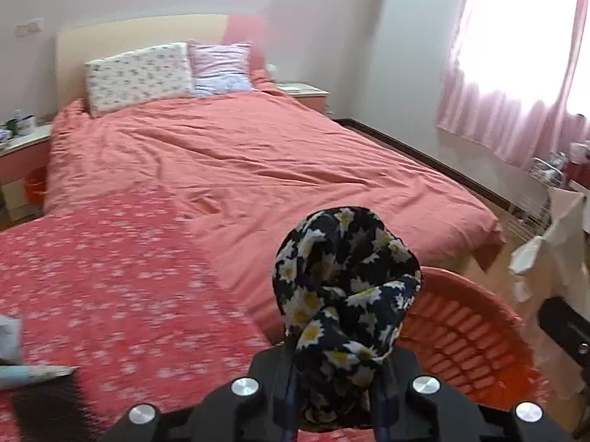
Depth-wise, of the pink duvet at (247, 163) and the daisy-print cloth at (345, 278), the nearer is the daisy-print cloth.
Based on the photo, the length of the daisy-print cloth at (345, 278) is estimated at 5 cm.
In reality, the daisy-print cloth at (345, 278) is 4 cm wide.
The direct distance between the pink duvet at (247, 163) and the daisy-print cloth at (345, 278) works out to 114 cm.
